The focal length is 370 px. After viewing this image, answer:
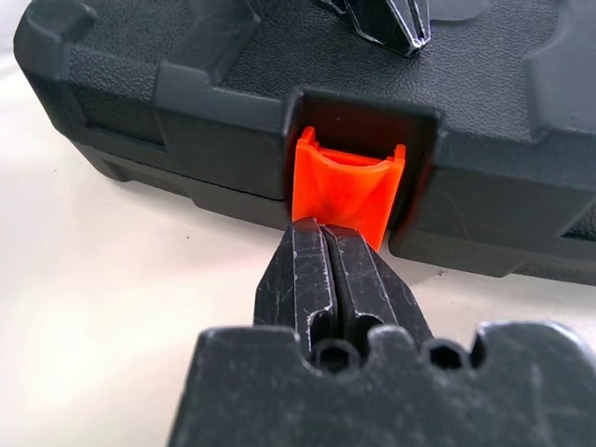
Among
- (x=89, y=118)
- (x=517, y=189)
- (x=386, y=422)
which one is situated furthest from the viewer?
(x=89, y=118)

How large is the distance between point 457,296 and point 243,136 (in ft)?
0.30

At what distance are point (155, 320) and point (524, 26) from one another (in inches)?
5.84

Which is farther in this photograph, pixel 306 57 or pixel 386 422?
pixel 306 57

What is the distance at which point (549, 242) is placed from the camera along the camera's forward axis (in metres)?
0.10

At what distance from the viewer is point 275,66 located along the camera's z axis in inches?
3.97

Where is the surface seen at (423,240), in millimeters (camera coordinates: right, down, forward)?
(39, 7, 113)

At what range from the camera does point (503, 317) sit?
0.409ft

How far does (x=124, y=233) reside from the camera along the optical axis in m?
0.15

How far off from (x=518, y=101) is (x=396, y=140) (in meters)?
0.03

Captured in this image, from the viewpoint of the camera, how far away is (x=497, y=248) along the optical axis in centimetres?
10.8

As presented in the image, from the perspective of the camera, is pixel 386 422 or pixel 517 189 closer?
pixel 386 422

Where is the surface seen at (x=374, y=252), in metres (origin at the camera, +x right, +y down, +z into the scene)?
(0.018, 0.008, 0.085)

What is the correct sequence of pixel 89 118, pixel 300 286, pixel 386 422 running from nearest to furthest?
pixel 386 422 → pixel 300 286 → pixel 89 118

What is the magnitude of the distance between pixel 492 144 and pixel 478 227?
0.086 ft

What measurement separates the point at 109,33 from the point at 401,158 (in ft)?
0.30

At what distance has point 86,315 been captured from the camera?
0.13 m

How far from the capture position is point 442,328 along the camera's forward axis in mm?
123

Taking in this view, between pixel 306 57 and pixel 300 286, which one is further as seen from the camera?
pixel 306 57

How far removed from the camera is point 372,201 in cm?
9.7

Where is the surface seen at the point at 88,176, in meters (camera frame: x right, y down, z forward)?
(-0.092, -0.019, 0.163)

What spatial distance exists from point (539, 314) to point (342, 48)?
109mm

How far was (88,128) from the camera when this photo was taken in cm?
11.9
